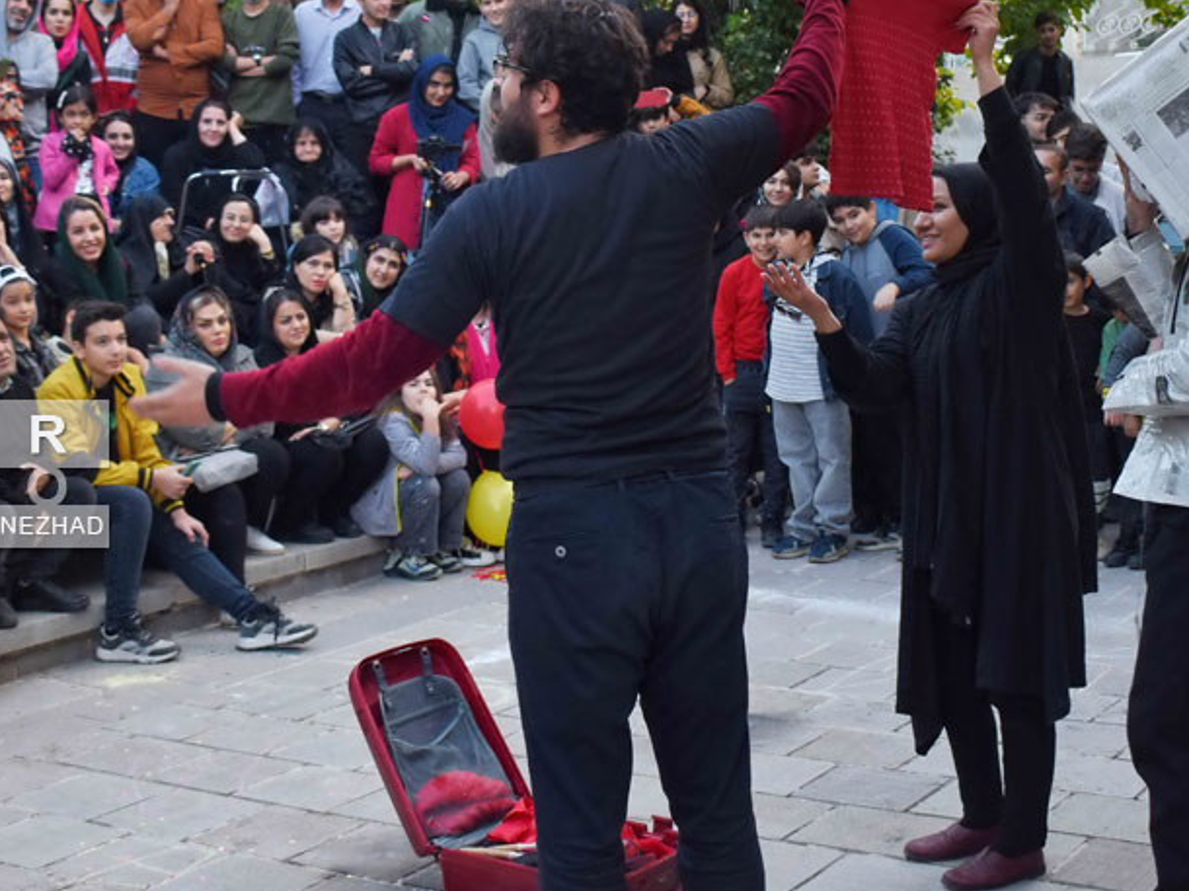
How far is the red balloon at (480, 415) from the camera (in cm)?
903.1
